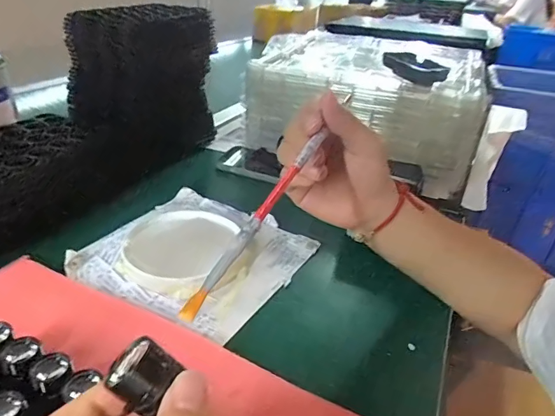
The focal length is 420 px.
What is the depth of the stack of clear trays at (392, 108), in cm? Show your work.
Endpoints: (245, 91), (483, 128)
Real span ≈ 40.8 cm
Span in pixels = √((483 − 245)² + (128 − 91)²) = 241 px
Distance = focal length × real span ÷ span in pixels = 420 × 40.8 ÷ 241 = 71.1 cm
